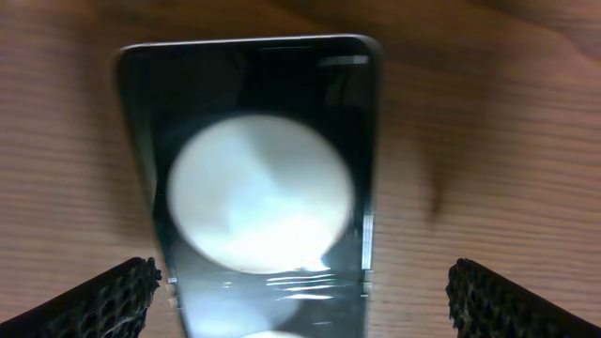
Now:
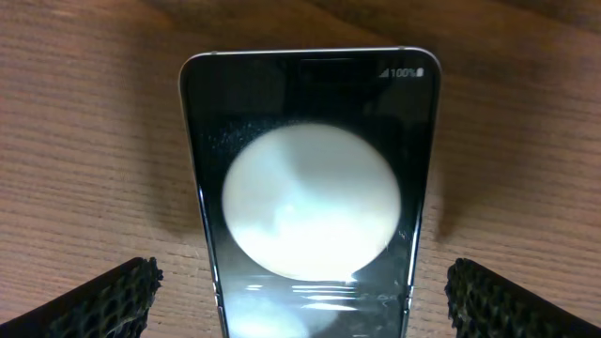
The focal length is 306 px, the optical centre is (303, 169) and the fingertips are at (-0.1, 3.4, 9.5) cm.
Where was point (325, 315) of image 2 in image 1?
[286, 307]
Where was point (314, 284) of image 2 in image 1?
[273, 276]
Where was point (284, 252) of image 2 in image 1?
[239, 247]
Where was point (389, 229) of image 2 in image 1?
[343, 217]
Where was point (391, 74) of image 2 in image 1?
[333, 62]
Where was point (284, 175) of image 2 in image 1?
[232, 169]
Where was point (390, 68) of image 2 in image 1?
[331, 55]
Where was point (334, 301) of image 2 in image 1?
[295, 292]
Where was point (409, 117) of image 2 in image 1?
[356, 106]
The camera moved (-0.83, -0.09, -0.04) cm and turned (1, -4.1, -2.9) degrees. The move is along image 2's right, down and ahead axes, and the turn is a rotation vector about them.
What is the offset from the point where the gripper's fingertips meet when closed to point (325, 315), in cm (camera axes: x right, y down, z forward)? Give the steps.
Match in image 1: (286, 307)
Lens distortion: small
Without the rotation = (286, 307) rotated by (-1, 4.1, 2.9) degrees = (301, 313)
Shift in x = 301 - 325 = -24 px
Pixels from centre = 301 - 303 = -2 px
Depth = (focal length * move right - pixels from centre * move ahead) / shift = (306 * (-0.83) - (-2) * (-0.04)) / (-24) = (-253.98 - 0.08) / (-24) = -254.06 / (-24) = 10.6 cm
Right of the camera = (x - centre x) * depth / focal length = (325 - 303) * 10.6 / 306 = 0.8 cm
Down from the camera = (y - centre y) * depth / focal length = (315 - 169) * 10.6 / 306 = 5.1 cm
From the fingertips = (right, down, depth) - fingertips = (0.8, 5.1, 10.6) - (-0.1, 3.4, 9.5) = (0.9, 1.7, 1.1) cm
Between the fingers? no
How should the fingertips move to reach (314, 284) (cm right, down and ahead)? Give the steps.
Match in image 1: (273, 276)
Lens distortion: small
Without the rotation = (273, 276) rotated by (-1, 4.1, 2.9) degrees = (289, 280)
Shift in x = 289 - 314 = -25 px
Pixels from centre = 289 - 303 = -14 px
Depth = (focal length * move right - pixels from centre * move ahead) / shift = (306 * (-0.83) - (-14) * (-0.04)) / (-25) = (-253.98 - 0.56) / (-25) = -254.54 / (-25) = 10.2 cm
Right of the camera = (x - centre x) * depth / focal length = (314 - 303) * 10.2 / 306 = 0.4 cm
Down from the camera = (y - centre y) * depth / focal length = (284 - 169) * 10.2 / 306 = 3.8 cm
From the fingertips = (right, down, depth) - fingertips = (0.4, 3.8, 10.2) - (-0.1, 3.4, 9.5) = (0.5, 0.4, 0.7) cm
Between the fingers? yes
